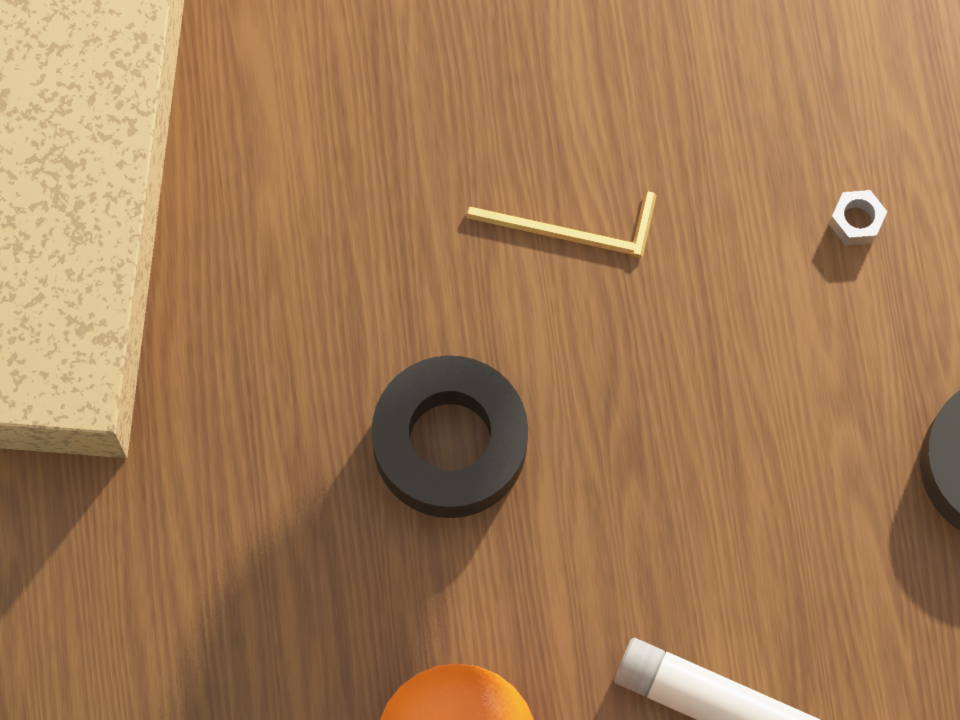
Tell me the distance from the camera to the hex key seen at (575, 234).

Approx. 102.3 centimetres

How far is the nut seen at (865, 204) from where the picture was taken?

Approx. 102.6 centimetres

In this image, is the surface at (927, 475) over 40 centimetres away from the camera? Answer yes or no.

Yes

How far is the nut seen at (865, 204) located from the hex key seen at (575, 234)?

Approx. 11.8 centimetres

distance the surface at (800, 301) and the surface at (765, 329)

Approx. 1.9 centimetres

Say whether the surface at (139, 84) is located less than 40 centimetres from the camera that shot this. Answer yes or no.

No

